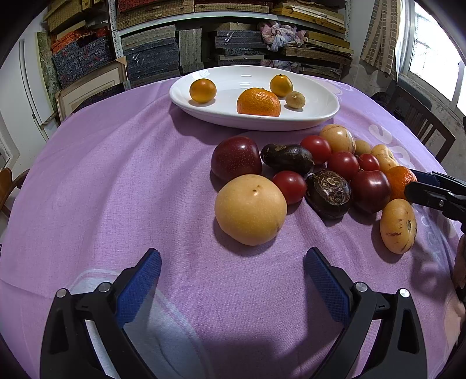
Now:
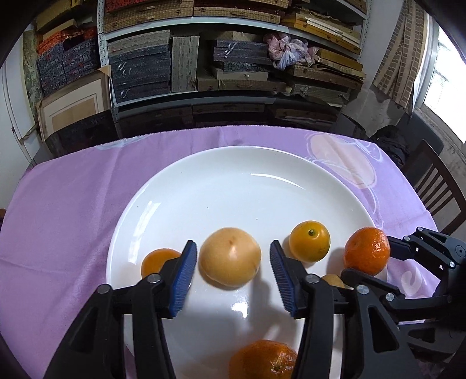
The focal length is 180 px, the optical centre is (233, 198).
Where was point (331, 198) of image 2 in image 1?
[295, 83]
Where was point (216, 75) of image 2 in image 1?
[219, 60]
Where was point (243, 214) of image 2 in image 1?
[242, 88]
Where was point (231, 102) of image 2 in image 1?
hidden
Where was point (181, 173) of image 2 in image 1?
[207, 73]
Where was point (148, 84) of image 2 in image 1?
[160, 71]
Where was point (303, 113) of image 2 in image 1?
hidden
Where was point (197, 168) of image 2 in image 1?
[215, 73]
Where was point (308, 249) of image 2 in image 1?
[276, 84]
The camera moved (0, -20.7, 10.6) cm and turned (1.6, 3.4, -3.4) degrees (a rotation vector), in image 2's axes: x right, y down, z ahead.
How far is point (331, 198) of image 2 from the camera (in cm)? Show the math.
Same point in image 1: (295, 83)
Lens distortion: too large to triangulate
Depth by eye: about 18.9 cm
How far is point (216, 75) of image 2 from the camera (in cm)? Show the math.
Same point in image 1: (219, 60)
Lens distortion: too large to triangulate
Depth by eye: about 94.6 cm
